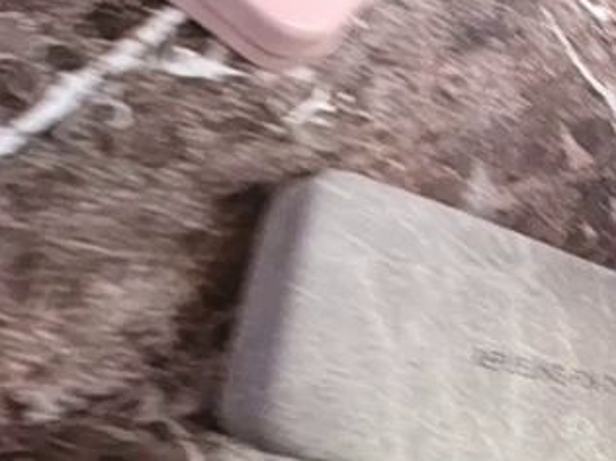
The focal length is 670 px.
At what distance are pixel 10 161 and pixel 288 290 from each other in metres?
0.076

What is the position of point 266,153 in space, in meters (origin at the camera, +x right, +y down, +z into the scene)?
(-0.011, -0.021, 0.184)

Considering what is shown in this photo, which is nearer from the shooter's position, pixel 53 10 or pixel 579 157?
pixel 53 10

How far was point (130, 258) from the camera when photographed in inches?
6.34

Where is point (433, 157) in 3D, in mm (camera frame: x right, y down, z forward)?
(39, -22, 208)

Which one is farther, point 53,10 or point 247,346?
point 53,10

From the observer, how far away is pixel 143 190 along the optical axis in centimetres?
16.7

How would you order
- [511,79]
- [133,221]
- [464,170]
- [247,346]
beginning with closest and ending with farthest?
[247,346], [133,221], [464,170], [511,79]

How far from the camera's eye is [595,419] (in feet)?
0.551

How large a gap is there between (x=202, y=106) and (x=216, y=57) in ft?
0.053

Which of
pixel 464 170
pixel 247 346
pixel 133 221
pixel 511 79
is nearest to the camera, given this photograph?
pixel 247 346

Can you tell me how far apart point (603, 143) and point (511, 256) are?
0.364ft

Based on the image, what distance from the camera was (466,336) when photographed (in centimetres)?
15.5

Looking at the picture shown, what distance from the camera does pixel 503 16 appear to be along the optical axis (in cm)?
24.1

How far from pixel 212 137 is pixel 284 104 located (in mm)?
25

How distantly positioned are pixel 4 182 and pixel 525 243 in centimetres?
13.2

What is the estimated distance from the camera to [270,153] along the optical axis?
185 mm

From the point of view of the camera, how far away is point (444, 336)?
15.3 centimetres

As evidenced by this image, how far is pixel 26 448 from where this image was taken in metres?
0.140

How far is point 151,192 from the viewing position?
0.550 feet

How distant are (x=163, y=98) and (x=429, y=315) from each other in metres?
0.089

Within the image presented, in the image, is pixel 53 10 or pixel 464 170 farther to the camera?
pixel 464 170

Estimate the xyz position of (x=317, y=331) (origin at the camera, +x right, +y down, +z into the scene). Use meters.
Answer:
(0.002, 0.021, 0.140)
